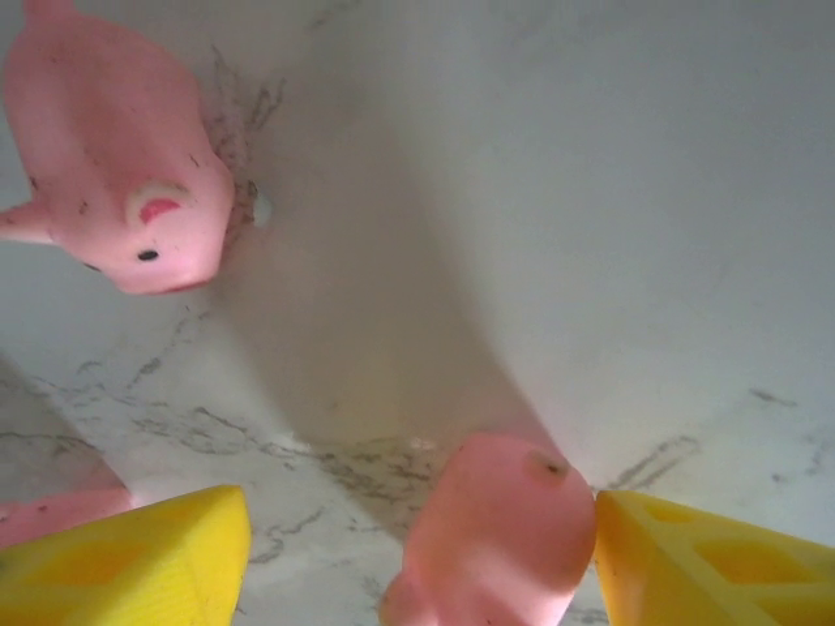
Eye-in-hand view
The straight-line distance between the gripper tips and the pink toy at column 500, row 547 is 1.7 cm.
